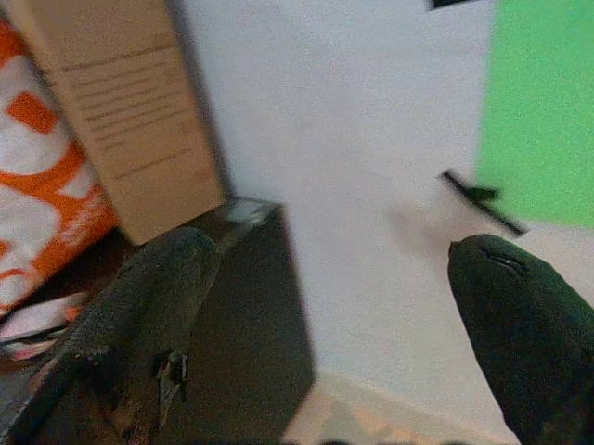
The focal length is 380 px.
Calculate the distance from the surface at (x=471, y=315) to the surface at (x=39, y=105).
It's about 59.7 centimeters.
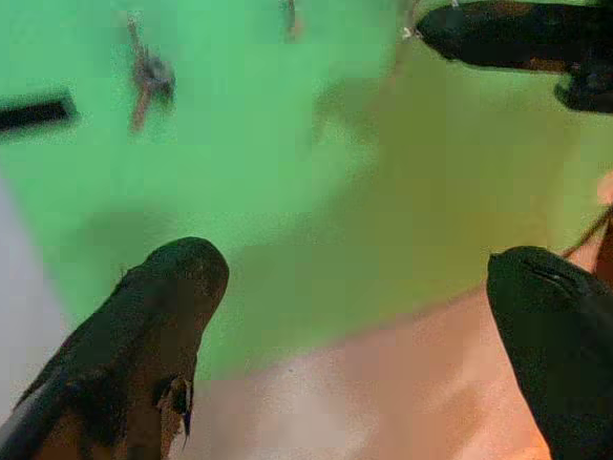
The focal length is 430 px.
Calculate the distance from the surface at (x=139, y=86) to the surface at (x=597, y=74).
It's about 23.4 centimeters.
